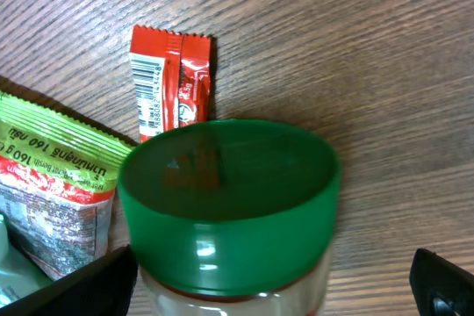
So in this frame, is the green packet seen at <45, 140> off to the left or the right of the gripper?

Left

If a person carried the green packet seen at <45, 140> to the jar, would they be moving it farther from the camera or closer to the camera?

Closer

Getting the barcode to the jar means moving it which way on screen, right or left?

Right

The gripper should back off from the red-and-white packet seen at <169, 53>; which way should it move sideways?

Right

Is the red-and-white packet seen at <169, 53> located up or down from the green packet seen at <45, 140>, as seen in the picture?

Up

